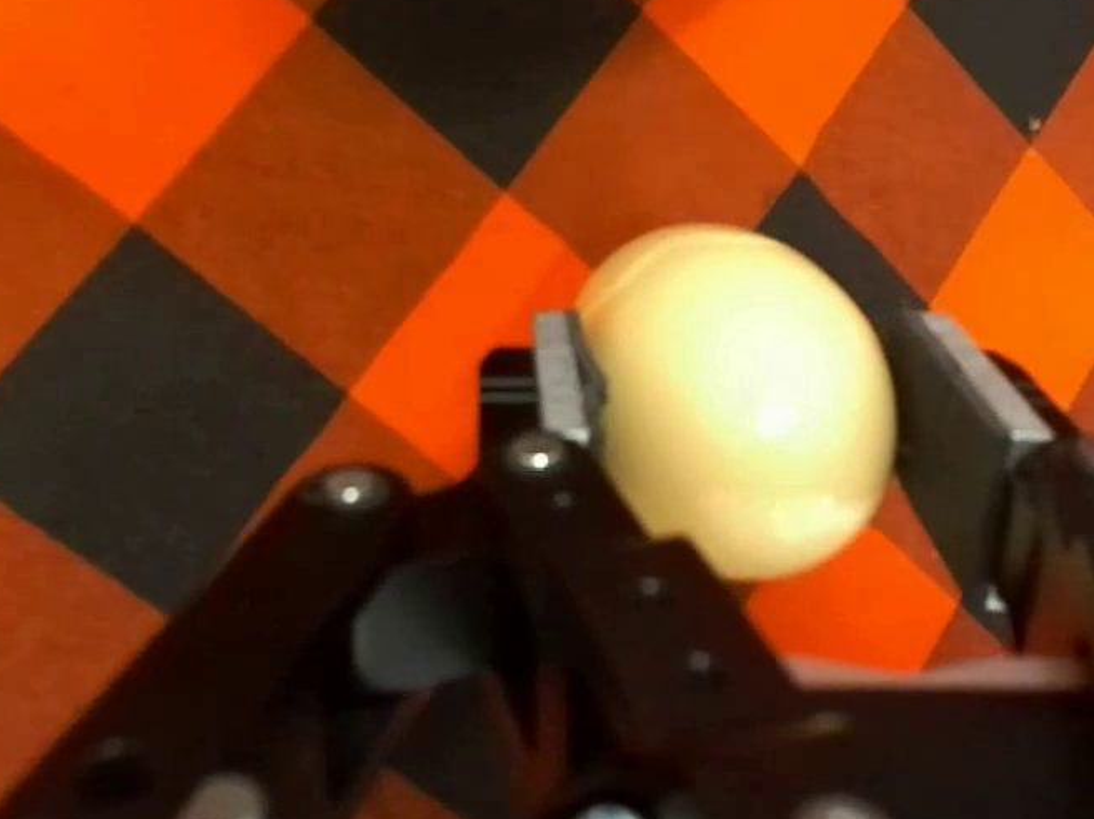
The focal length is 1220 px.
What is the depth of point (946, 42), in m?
0.230
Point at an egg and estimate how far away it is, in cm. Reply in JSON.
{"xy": [750, 403], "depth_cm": 15.0}
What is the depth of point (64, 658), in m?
0.165
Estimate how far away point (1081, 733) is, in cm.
9.1
